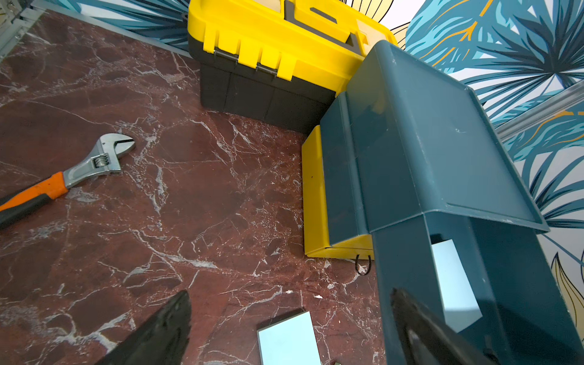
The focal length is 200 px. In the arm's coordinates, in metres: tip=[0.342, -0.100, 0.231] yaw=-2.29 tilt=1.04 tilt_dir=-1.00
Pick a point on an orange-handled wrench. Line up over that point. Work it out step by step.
Orange-handled wrench: at (114, 145)
Where the gripper would land: (220, 301)
Error right in the image: about -0.171 m
Error up in the image: about 0.177 m
Image right, in the arm's axes = (cos(yaw), sin(yaw)) = (cos(-2.29), sin(-2.29)) = (-0.659, -0.752)
Image up, in the arm's axes = (-sin(yaw), cos(yaw)) = (0.752, -0.659)
Move = error right * image right + error up * image up = -0.171 * (-0.659, -0.752) + 0.177 * (0.752, -0.659) = (0.246, 0.012) m
Target = tip + move = (0.342, -0.100) + (0.246, 0.012) = (0.588, -0.088) m
Distance to move = sqrt(0.246^2 + 0.012^2) = 0.246 m
Lined up before moving (within 0.02 m)? 0.246 >= 0.02, so no
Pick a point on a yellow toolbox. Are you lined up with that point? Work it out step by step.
Yellow toolbox: at (280, 53)
Where the gripper would land: (220, 301)
Error right in the image: about 0.012 m
Error up in the image: about 0.273 m
Image right, in the arm's axes = (cos(yaw), sin(yaw)) = (cos(-2.29), sin(-2.29)) = (-0.659, -0.752)
Image up, in the arm's axes = (-sin(yaw), cos(yaw)) = (0.752, -0.659)
Move = error right * image right + error up * image up = 0.012 * (-0.659, -0.752) + 0.273 * (0.752, -0.659) = (0.197, -0.189) m
Target = tip + move = (0.342, -0.100) + (0.197, -0.189) = (0.539, -0.289) m
Distance to move = sqrt(0.197^2 + (-0.189)^2) = 0.273 m
Lined up (within 0.02 m)? 0.273 >= 0.02, so no
